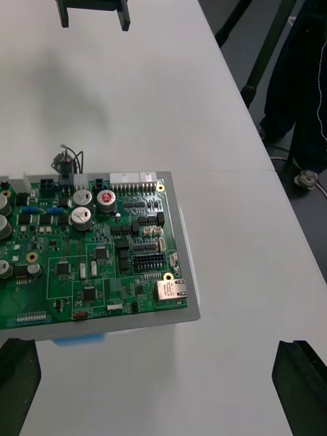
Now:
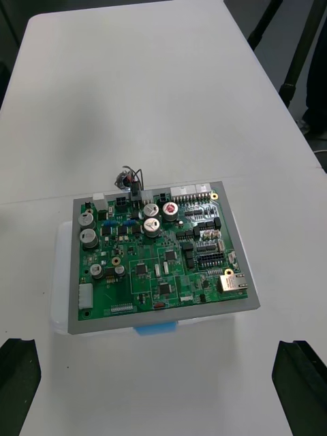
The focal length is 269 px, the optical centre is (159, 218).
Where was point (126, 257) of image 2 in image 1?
[46, 252]
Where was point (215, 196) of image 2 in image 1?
[161, 188]
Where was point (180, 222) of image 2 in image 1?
[118, 214]
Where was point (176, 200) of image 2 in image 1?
[115, 189]
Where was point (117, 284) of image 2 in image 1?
[29, 286]
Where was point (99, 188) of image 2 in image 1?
[36, 170]
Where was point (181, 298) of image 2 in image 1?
[108, 307]
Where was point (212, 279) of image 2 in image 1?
[148, 285]
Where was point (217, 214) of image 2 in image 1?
[161, 209]
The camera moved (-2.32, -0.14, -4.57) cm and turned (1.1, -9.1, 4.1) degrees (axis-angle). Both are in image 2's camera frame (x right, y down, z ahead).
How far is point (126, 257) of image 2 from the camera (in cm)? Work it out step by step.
In image 1: (46, 252)
Lens distortion: small
Corrected for the turn = (46, 252) rotated by (-1.1, 9.1, -4.1) degrees = (96, 262)
Disparity in x = 96 - 126 = -30 px
Pixels from centre = 96 - 159 = -63 px
Depth = (focal length · move right - pixels from centre · move ahead) / disparity = (269 · (-2.32) - (-63) · (-4.57)) / (-30) = (-624.08 - 287.91) / (-30) = -911.99 / (-30) = 30.4 cm
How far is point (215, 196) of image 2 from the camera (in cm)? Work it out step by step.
In image 1: (161, 188)
Lens distortion: small
Corrected for the turn = (161, 188) rotated by (-1.1, 9.1, -4.1) degrees = (202, 191)
Disparity in x = 202 - 215 = -13 px
Pixels from centre = 202 - 159 = 43 px
Depth = (focal length · move right - pixels from centre · move ahead) / disparity = (269 · (-2.32) - 43 · (-4.57)) / (-13) = (-624.08 - (-196.51)) / (-13) = -427.57 / (-13) = 32.9 cm
